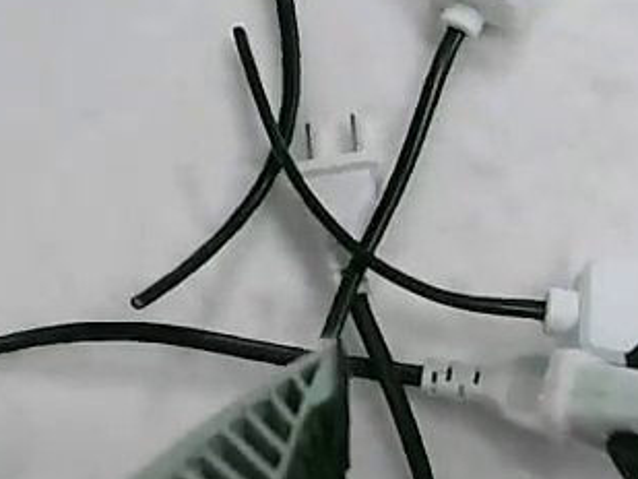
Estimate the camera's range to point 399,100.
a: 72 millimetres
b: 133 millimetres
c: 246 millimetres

c

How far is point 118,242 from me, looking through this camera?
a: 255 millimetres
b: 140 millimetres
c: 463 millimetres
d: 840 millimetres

a

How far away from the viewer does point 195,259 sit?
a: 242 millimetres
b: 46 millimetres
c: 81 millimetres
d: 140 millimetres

a

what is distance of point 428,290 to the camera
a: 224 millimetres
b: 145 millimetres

a

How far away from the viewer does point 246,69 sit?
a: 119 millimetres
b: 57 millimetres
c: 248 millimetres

c

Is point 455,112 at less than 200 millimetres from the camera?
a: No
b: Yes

a

